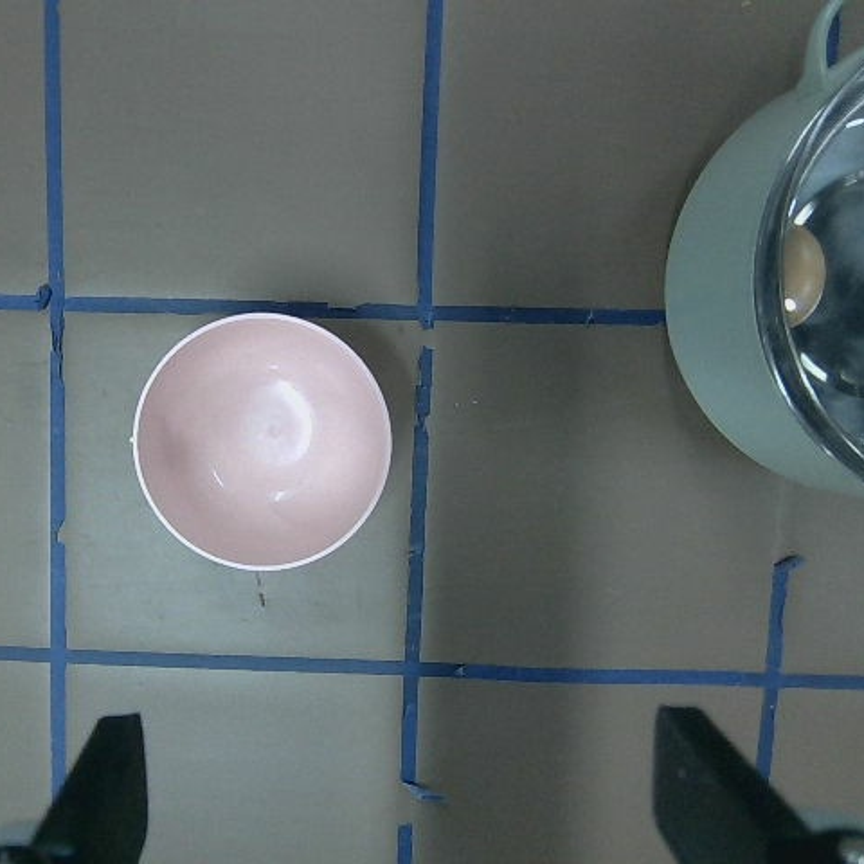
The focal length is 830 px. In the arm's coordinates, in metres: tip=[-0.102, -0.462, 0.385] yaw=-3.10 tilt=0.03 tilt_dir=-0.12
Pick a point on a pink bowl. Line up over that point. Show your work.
Pink bowl: at (261, 432)
Spot straight below the gripper: (369, 476)
Gap right in the picture ≈ -0.068 m
Gap up in the picture ≈ 0.021 m
Picture right, in the arm's axes = (cos(yaw), sin(yaw)) = (cos(-3.10), sin(-3.10)) = (-0.999, -0.042)
Picture up, in the arm's axes = (-sin(yaw), cos(yaw)) = (0.042, -0.999)
Move = gap right · picture right + gap up · picture up = -0.068 · (-0.999, -0.042) + 0.021 · (0.042, -0.999) = (0.069, -0.018) m
New position = tip + move = (-0.102, -0.462) + (0.069, -0.018) = (-0.033, -0.480) m
Length of the move = √(0.069² + (-0.018)²) = 0.071 m
Already lined up (within 0.02 m)? 0.071 ≥ 0.02, so no
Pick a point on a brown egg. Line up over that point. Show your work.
Brown egg: at (805, 270)
Spot straight below the gripper: (369, 476)
Gap right in the picture ≈ 0.249 m
Gap up in the picture ≈ 0.117 m
Picture right, in the arm's axes = (cos(yaw), sin(yaw)) = (cos(-3.10), sin(-3.10)) = (-0.999, -0.042)
Picture up, in the arm's axes = (-sin(yaw), cos(yaw)) = (0.042, -0.999)
Move = gap right · picture right + gap up · picture up = 0.249 · (-0.999, -0.042) + 0.117 · (0.042, -0.999) = (-0.244, -0.127) m
New position = tip + move = (-0.102, -0.462) + (-0.244, -0.127) = (-0.346, -0.589) m
Length of the move = √((-0.244)² + (-0.127)²) = 0.275 m
Already lined up (within 0.02 m)? 0.275 ≥ 0.02, so no
